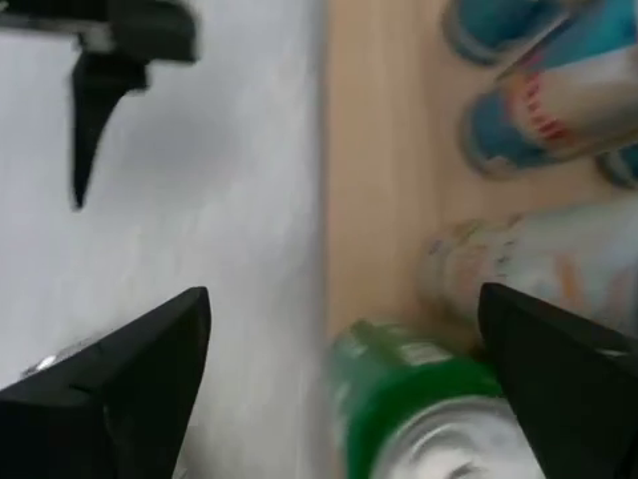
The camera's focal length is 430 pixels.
Find the real distance, not the image one, between pixel 372,193 and pixel 57,85. Somewhere around 226 millimetres.
Find the real distance, not the image one, between pixel 451,147 and pixel 534,366. Somewhere around 181 millimetres.
Find the real distance, not the image one, between pixel 133,349 and pixel 545,342. Somewhere around 74 millimetres.
does pixel 545,342 exceed 100 millimetres in distance from the camera
(Y/N) N
